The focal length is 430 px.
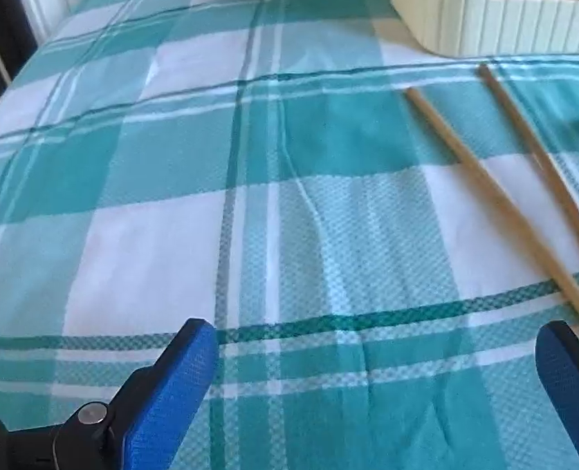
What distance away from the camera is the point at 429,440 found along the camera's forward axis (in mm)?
126

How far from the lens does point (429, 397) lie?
136 mm

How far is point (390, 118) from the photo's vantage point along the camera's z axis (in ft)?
0.748

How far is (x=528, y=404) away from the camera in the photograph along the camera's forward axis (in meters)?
0.125

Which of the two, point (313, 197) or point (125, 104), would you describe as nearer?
point (313, 197)

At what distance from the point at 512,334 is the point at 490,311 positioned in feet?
0.044

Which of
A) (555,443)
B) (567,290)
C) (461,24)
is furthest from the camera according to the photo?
(461,24)

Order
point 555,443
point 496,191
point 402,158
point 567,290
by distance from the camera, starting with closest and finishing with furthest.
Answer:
point 555,443, point 567,290, point 496,191, point 402,158

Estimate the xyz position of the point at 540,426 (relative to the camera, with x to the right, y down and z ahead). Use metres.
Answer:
(0.083, 0.069, 0.119)

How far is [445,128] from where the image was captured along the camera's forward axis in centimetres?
21.3

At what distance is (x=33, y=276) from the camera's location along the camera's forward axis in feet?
0.648

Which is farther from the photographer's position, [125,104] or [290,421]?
[125,104]

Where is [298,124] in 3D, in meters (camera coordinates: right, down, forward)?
(0.004, -0.062, 0.235)

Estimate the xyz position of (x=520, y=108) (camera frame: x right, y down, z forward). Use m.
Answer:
(0.135, -0.075, 0.219)

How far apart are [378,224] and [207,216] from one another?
3.19 inches

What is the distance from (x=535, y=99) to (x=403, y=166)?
10.9 cm

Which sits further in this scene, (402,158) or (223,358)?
(402,158)

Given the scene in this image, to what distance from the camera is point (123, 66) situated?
31.7cm

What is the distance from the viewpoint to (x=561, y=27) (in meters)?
0.236

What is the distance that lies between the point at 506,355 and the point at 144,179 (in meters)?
0.198

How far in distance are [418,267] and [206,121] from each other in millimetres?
155

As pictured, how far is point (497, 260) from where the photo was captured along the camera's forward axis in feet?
0.536

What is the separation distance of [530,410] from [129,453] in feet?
0.417
